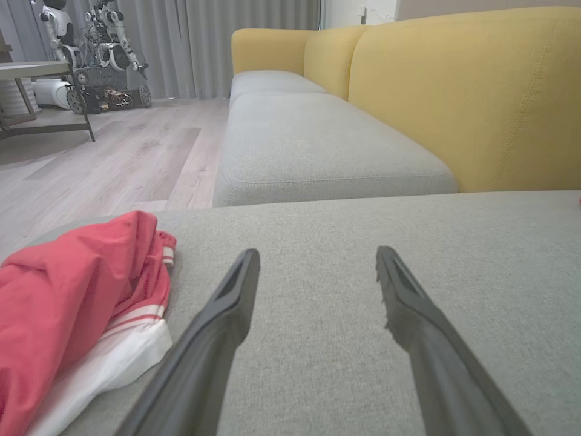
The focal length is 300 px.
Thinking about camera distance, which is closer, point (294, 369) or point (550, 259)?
point (294, 369)

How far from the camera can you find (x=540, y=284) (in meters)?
0.26

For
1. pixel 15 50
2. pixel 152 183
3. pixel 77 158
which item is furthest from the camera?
pixel 15 50

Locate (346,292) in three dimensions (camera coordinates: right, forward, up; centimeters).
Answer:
(5.1, 26.4, -6.8)

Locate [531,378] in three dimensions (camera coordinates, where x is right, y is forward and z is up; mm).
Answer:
(173, 187, -115)

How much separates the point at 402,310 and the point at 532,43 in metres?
0.73

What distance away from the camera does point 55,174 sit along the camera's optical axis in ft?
4.95

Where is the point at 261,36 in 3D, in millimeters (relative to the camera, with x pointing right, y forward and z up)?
(-244, 2575, 1541)

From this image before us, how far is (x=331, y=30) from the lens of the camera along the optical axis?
1951 mm

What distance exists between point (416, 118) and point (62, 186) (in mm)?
1504

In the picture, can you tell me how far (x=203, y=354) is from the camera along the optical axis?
0.07 meters

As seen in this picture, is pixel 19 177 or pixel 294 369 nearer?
pixel 294 369

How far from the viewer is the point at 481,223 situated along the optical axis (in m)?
0.36

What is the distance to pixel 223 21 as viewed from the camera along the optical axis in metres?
3.21

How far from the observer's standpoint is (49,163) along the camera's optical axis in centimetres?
165.5

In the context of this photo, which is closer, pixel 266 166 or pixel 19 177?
pixel 266 166

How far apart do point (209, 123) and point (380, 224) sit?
2.35 metres

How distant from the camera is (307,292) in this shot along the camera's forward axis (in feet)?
0.87

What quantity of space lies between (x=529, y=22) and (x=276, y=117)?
0.67 m

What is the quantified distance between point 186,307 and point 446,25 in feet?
3.20

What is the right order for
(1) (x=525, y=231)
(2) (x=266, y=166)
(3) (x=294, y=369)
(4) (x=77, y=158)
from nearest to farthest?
(3) (x=294, y=369) < (1) (x=525, y=231) < (2) (x=266, y=166) < (4) (x=77, y=158)

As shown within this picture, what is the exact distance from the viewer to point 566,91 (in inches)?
20.68

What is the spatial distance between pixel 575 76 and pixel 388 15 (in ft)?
4.94
